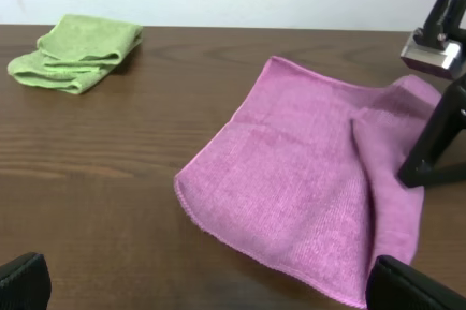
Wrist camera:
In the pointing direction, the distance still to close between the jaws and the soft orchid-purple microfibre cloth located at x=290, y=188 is 202 mm.
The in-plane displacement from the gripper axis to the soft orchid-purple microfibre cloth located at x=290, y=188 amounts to 78 mm to the right and 101 mm down.
